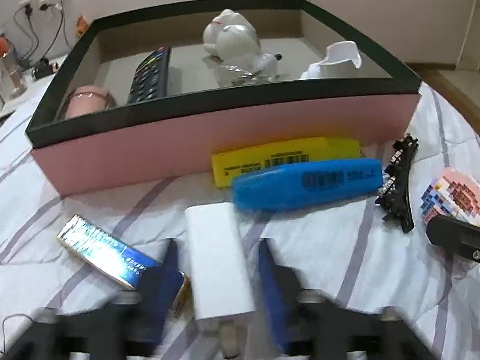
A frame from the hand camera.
Find which of the yellow marker @ column 287, row 155 and the white figurine @ column 230, row 37 lies farther from the camera.
1. the white figurine
2. the yellow marker

1

Can you estimate how wide the white charger @ column 216, row 269 actually is?

0.019 m

How far from the camera would you say the blue marker @ column 309, row 181 is?
1. 1.215 m
2. 0.299 m
3. 0.603 m
4. 0.148 m

4

Estimate how far from the lens the black hair clip @ column 397, row 181 is.
1. 0.038 m
2. 0.075 m
3. 0.147 m

3

